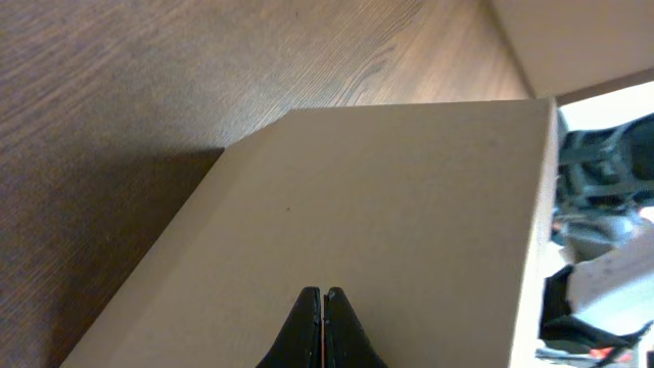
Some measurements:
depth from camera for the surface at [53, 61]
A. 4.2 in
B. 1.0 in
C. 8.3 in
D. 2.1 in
C.
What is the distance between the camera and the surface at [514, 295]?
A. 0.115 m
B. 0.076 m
B.
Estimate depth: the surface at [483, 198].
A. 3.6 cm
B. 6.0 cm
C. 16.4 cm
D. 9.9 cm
D.
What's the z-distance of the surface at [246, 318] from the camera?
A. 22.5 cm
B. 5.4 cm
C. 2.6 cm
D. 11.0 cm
D.
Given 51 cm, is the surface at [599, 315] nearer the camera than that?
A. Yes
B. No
A.
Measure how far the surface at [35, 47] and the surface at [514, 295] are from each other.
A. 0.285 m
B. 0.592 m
A.
